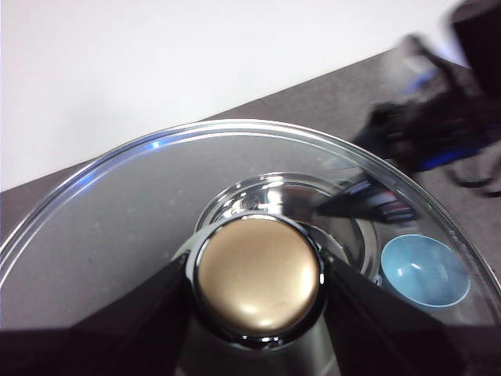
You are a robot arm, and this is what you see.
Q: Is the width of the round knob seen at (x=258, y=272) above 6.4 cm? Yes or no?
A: No
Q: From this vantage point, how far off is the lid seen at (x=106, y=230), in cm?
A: Approx. 17.7 cm
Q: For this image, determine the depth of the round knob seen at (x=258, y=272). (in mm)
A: Approx. 103 mm
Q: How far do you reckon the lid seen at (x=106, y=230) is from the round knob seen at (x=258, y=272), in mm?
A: Approx. 105 mm
